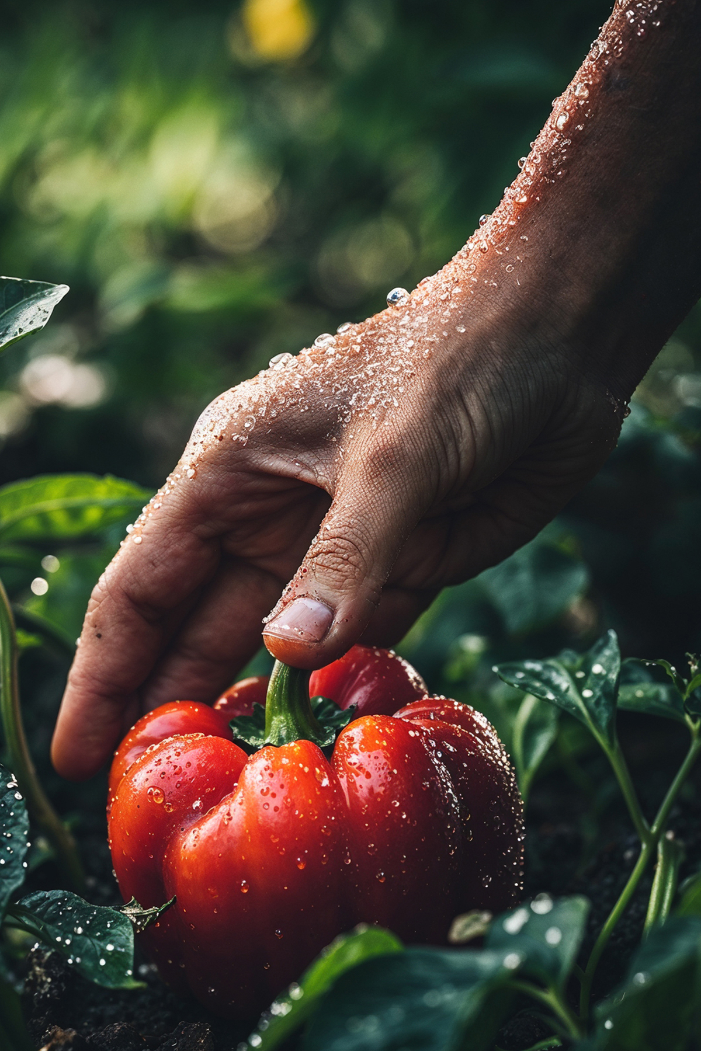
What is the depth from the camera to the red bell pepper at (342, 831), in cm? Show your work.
Opposite edges: (121, 894), (503, 746)
True size across the line of sight ~ 9.4 cm
Size in pixels = sqrt((503 - 121)**2 + (894 - 746)**2) = 410 px
Focal length ~ 1990 px
Depth = focal length * true size / size in pixels = 1990 * 9.4 / 410 = 45.6 cm
